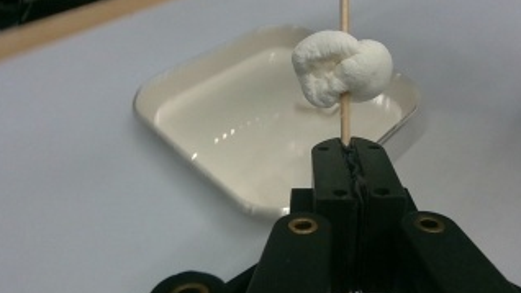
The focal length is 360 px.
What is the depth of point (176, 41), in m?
0.316
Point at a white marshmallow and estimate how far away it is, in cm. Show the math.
Location: (341, 64)
Edge pixels: (337, 32), (347, 90)
Size in the image = √((347 − 337)² + (90 − 32)²) = 59 px
True size ≈ 2.1 cm
Distance from the camera = focal length × true size ÷ size in the image = 360 × 2.1 ÷ 59 = 12.8 cm
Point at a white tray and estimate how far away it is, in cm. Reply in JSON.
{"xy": [225, 107], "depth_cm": 25.4}
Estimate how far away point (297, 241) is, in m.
0.068
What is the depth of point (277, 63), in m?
0.292
